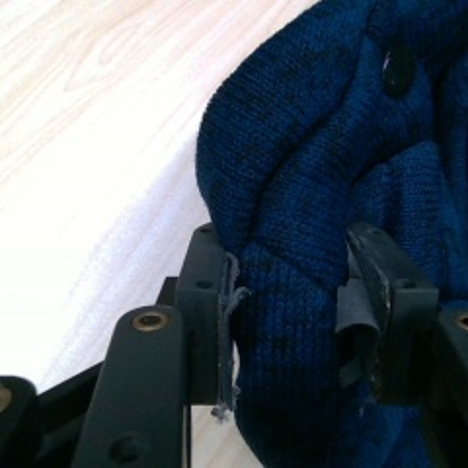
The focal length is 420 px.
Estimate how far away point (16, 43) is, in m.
0.24
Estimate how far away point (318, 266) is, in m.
0.09
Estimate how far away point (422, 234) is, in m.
0.10
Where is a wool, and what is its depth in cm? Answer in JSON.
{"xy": [295, 322], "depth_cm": 8.5}
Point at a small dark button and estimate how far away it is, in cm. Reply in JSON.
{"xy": [396, 65], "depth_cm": 9.7}
